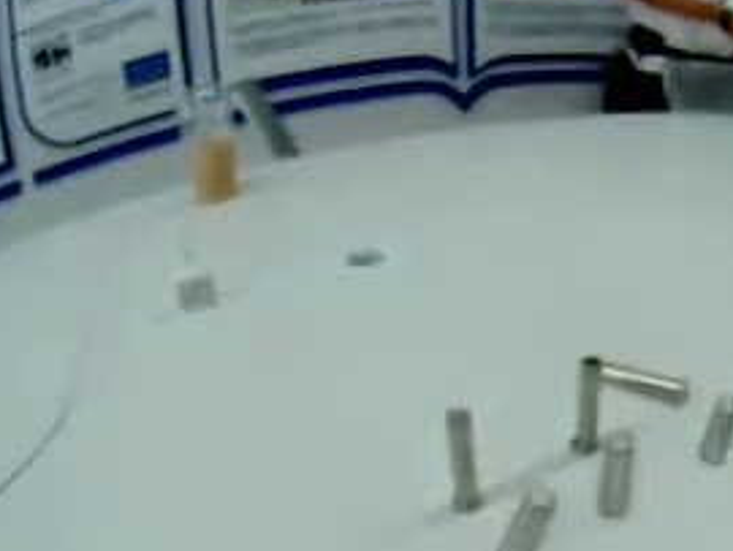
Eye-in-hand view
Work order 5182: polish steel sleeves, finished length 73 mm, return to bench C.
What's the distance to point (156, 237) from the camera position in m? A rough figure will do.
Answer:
0.8 m.
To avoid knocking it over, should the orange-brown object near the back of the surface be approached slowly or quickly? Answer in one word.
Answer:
Slowly
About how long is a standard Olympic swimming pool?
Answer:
A standard Olympic swimming pool is 50 metres long.
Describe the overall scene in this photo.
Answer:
A large white surface with a curved far edge holds several silvery cylindrical pieces at the lower right, along with a small grey block and an orange-brown object farther back. Behind it are white panels with dark blue borders and blurry text. Part of a person can be seen at the top right.
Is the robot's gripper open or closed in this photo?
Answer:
It can't be determined, because no gripper fingers are clearly visible in the photo.
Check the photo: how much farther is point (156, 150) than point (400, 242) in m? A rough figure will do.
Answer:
1.5 m.
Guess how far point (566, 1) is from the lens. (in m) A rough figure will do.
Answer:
2.3 m.
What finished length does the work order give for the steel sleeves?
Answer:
The finished length given is 73 mm.
